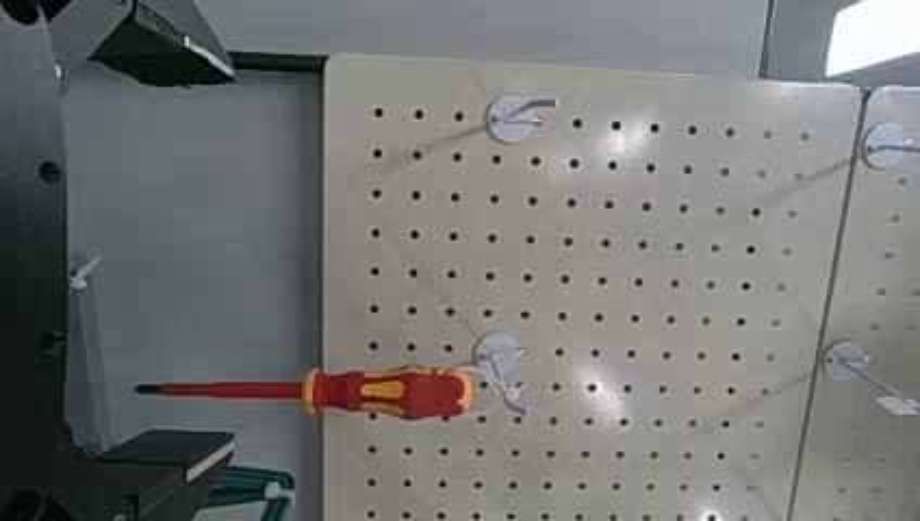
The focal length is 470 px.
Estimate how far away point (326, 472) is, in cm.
38.1
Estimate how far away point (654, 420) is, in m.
0.383
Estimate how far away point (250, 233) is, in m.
0.376
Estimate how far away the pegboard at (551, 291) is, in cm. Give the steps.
True size ≈ 39.2 cm
Edges: (326, 287), (823, 296)
Size in pixels = √((823 − 326)² + (296 − 287)²) = 497 px
Distance = focal length × true size ÷ size in pixels = 470 × 39.2 ÷ 497 = 37.1 cm
